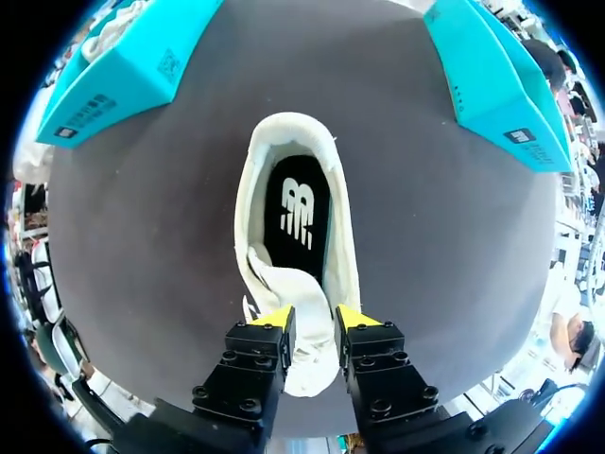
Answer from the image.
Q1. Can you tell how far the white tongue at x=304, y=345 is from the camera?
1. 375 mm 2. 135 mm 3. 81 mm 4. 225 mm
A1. 2

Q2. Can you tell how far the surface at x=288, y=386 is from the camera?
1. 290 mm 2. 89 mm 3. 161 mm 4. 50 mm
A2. 3

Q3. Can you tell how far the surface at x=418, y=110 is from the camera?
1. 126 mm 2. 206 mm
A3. 2

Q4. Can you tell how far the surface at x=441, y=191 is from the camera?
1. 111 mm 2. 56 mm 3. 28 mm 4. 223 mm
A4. 4

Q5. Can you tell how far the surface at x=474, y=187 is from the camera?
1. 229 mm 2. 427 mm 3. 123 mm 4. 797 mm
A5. 1

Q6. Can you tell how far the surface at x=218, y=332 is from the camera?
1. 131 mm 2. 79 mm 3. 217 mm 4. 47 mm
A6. 3

